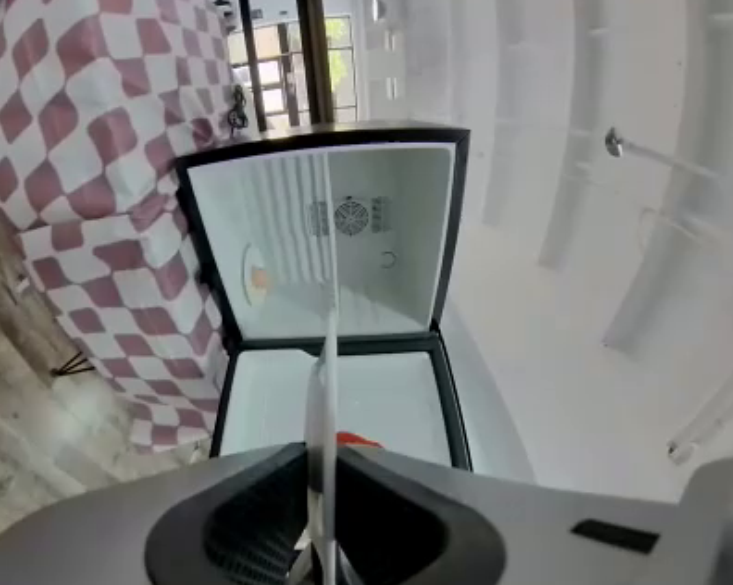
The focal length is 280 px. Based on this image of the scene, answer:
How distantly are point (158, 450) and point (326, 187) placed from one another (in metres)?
0.817

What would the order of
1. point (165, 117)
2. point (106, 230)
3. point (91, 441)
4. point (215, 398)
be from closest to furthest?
point (106, 230), point (165, 117), point (215, 398), point (91, 441)

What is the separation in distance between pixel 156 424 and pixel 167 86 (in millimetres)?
795

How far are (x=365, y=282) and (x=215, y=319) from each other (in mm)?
384

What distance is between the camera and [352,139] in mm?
379

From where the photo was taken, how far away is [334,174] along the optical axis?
595mm

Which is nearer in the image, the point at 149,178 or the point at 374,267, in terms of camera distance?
the point at 149,178

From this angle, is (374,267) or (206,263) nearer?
(206,263)

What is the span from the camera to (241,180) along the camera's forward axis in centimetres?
56.8

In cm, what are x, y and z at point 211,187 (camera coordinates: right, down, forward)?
(-26.3, -18.8, 42.7)

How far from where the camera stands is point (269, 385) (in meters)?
0.471

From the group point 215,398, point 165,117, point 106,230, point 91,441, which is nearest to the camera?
point 106,230

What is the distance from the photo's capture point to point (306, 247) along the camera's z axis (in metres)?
0.687

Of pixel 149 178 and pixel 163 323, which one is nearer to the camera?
pixel 149 178

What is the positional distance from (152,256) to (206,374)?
0.264 m

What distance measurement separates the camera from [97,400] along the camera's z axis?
0.741 meters

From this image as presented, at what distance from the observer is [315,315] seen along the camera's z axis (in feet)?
2.079

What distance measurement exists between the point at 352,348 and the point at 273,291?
296mm

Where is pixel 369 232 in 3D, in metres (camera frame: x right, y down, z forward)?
(0.008, -0.147, 0.682)

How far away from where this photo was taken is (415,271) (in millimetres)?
642

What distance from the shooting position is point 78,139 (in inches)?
8.97

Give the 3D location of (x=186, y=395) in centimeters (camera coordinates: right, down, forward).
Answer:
(-40.0, 23.1, 51.9)

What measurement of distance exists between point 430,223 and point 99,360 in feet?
2.508
